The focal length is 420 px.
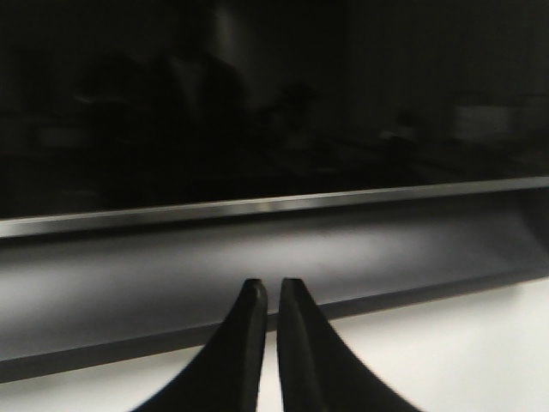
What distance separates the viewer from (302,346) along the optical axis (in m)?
0.075

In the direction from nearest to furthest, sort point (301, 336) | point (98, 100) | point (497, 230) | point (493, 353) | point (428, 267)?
point (301, 336)
point (98, 100)
point (428, 267)
point (497, 230)
point (493, 353)

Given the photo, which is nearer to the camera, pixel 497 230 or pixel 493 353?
pixel 497 230

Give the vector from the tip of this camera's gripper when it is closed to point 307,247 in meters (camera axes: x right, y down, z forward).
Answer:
(0.034, 0.028, 0.325)

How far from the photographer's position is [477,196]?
0.516 meters

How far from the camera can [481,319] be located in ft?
1.911

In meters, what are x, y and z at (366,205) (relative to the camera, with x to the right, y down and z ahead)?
(0.100, 0.018, 0.463)

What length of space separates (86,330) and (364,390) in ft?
1.175

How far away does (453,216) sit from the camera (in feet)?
1.648

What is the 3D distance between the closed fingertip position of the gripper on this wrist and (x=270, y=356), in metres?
0.044

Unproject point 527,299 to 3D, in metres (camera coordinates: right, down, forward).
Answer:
(0.359, 0.157, 0.608)

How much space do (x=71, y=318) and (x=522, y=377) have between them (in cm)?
61.2

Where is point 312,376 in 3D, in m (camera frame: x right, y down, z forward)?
(0.006, 0.029, 0.067)

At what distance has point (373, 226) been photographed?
1.530 feet

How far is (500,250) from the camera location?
0.521m

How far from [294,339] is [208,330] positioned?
0.334 meters

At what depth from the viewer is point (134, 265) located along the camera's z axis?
1.286 feet

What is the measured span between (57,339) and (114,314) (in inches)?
1.82

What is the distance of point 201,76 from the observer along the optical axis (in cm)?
38.3

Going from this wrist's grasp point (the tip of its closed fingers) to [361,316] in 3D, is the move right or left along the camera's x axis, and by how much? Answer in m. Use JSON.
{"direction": "right", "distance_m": 0.106}

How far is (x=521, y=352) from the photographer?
2.011ft

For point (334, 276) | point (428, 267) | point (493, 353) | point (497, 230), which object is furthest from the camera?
point (493, 353)

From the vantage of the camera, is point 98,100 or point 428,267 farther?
point 428,267

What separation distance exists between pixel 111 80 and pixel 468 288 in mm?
426

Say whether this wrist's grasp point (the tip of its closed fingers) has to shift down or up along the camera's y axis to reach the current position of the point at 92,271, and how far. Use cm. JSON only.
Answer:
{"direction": "down", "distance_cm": 4.1}

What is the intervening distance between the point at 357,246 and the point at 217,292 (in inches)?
6.20

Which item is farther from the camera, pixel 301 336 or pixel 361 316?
pixel 361 316
